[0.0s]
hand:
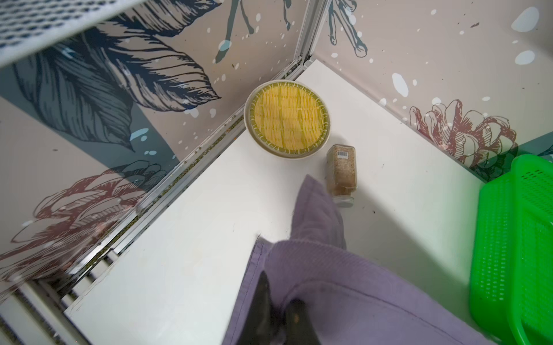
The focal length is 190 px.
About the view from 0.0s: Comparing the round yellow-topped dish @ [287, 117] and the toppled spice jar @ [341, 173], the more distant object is the round yellow-topped dish.
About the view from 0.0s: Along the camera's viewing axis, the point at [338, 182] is thirty-seven centimetres out.
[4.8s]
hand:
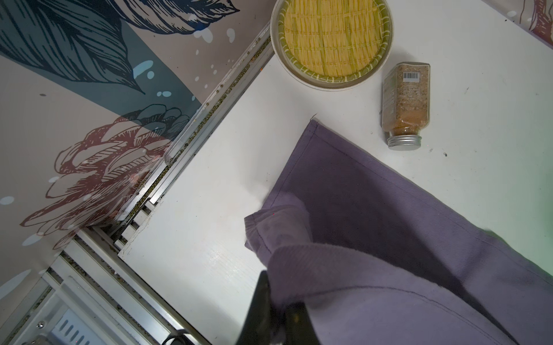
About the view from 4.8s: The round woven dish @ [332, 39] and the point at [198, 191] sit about thirty-two centimetres from each other.
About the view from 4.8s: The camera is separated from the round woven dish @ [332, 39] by thirty-two centimetres.
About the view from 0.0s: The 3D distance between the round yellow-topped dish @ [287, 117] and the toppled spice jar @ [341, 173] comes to seventeen centimetres.
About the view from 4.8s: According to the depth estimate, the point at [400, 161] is thirty-two centimetres from the camera.
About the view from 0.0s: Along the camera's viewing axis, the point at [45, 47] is sixteen centimetres out.
